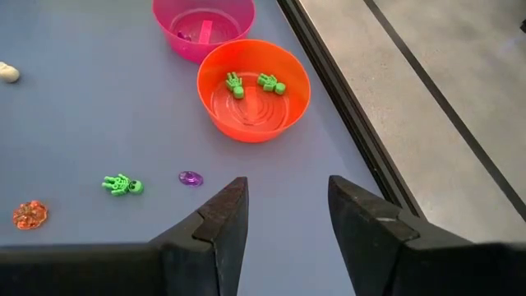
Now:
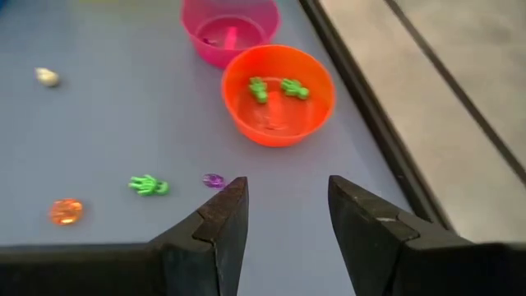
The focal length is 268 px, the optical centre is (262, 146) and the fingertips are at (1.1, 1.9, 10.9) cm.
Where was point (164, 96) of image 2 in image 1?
[136, 92]
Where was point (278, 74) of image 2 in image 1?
[254, 69]
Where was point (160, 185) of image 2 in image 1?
[134, 184]
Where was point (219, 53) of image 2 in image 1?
[193, 47]
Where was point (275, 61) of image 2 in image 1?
[251, 56]
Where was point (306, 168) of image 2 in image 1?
[284, 164]
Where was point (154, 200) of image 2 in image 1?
[127, 200]
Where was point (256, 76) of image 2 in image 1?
[232, 71]
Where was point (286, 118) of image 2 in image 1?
[263, 114]
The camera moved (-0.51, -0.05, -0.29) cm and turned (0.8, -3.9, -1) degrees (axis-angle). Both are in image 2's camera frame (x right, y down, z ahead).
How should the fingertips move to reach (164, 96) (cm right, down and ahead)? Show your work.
Match in image 1: (136, 92)
Lens distortion: small
Without the rotation = (136, 92) rotated by (-0.8, 3.9, 1) degrees = (159, 95)
Disparity in x = 159 - 164 = -5 px, too small to triangulate
Depth ≈ 31.1 cm
Right of the camera = (x - centre x) × depth / focal length = (164 - 262) × 31.1 / 268 = -11.4 cm
Down from the camera = (y - centre y) × depth / focal length = (96 - 146) × 31.1 / 268 = -5.8 cm
From the fingertips = (right, down, depth) - fingertips = (-11.4, -5.8, 31.1) - (1.1, 1.9, 10.9) = (-12.5, -7.7, 20.2) cm
Is that point where the fingertips would close? no
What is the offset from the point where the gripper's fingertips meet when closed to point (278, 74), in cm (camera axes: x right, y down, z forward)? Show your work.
Match in image 1: (254, 69)
Lens distortion: small
Without the rotation = (254, 69) rotated by (-0.8, 3.9, 1) degrees = (274, 73)
Disparity in x = 274 - 278 = -4 px, too small to triangulate
Depth ≈ 32.8 cm
Right of the camera = (x - centre x) × depth / focal length = (278 - 262) × 32.8 / 268 = 2.0 cm
Down from the camera = (y - centre y) × depth / focal length = (74 - 146) × 32.8 / 268 = -8.8 cm
From the fingertips = (right, down, depth) - fingertips = (2.0, -8.8, 32.8) - (1.1, 1.9, 10.9) = (0.9, -10.7, 21.9) cm
Is that point where the fingertips would close? no
